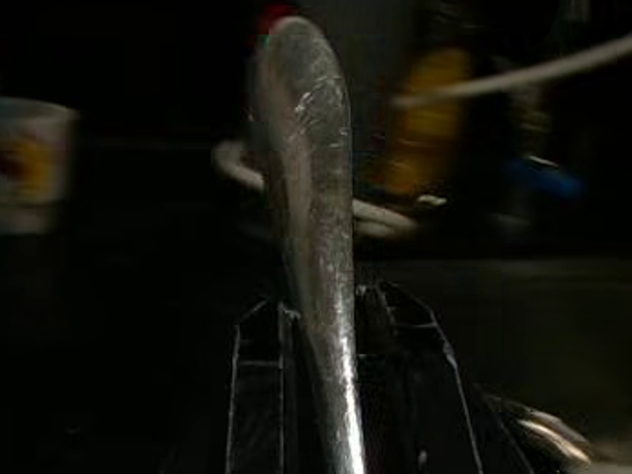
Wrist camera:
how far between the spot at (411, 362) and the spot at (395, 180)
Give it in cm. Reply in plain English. Somewhere around 58.5 cm.
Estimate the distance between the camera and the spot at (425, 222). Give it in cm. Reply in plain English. I'd say 67.6 cm.
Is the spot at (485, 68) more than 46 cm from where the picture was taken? yes
